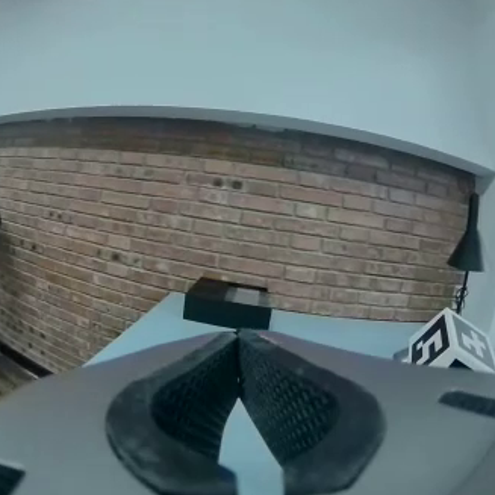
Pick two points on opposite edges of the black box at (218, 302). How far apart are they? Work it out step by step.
Physical size: about 24.0 cm
Edges: (187, 296), (270, 312)
Apparent size = sqrt((270 - 187)^2 + (312 - 296)^2) = 85 px
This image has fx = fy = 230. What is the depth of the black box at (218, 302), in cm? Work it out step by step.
Depth = focal length * physical size / apparent size = 230 * 24.0 / 85 = 64.9 cm
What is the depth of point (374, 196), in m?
0.794
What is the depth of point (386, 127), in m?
0.663
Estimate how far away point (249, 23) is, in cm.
70.9
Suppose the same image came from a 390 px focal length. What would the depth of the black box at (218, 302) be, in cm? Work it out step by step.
Depth = focal length * physical size / apparent size = 390 * 24.0 / 85 = 110.1 cm
